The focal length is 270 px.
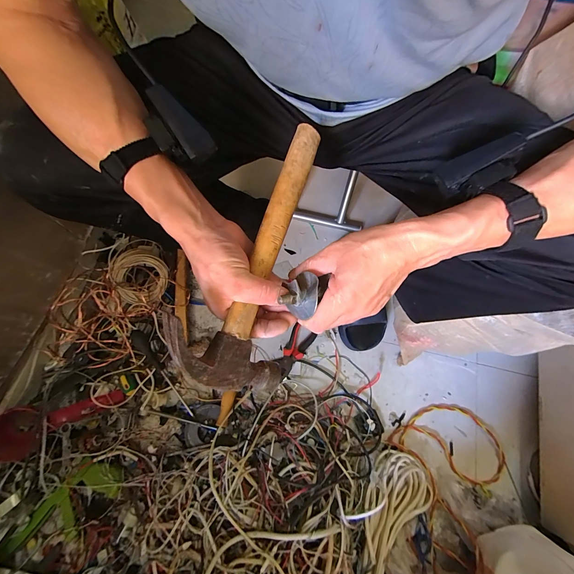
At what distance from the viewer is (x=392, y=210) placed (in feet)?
2.478

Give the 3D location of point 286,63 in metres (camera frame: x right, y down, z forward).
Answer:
(-0.001, -0.219, 0.265)

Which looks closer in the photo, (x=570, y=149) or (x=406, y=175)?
(x=570, y=149)

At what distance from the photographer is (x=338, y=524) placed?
471mm

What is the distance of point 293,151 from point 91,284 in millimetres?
565

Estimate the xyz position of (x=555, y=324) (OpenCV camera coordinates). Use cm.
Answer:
(36.7, 5.0, 37.5)

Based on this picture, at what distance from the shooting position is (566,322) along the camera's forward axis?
0.364 m

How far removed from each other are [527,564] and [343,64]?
2.316 feet

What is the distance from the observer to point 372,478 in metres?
0.538

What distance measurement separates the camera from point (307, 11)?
20.4 centimetres

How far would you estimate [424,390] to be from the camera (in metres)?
0.632

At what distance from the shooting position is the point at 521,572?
1.342ft

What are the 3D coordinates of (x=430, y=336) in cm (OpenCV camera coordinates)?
(28.8, 9.9, 55.2)

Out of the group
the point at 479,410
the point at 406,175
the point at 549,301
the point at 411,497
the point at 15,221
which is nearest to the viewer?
the point at 549,301

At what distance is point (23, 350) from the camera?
522mm

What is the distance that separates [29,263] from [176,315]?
0.270 metres

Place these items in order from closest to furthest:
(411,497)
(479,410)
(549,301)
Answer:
(549,301) < (411,497) < (479,410)

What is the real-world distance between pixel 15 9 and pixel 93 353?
0.540 meters

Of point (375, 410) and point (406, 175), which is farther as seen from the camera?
point (375, 410)

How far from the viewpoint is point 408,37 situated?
0.220m

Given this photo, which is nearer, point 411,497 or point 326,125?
point 326,125

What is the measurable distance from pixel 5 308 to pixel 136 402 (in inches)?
11.45

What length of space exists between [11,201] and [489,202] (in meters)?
0.613
